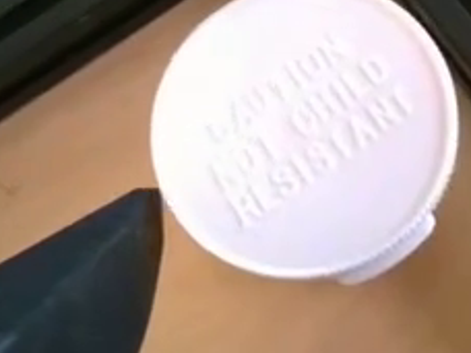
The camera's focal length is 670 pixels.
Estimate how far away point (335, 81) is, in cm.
9.6
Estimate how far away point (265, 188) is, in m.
0.094
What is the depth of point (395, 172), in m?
0.091
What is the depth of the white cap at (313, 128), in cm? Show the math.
Real span ~ 4.4 cm
Opposite edges: (152, 114), (455, 142)
Apparent span = sqrt((455 - 152)**2 + (142 - 114)**2) = 304 px
Distance from the camera = focal length * real span / apparent span = 670 * 4.4 / 304 = 9.7 cm
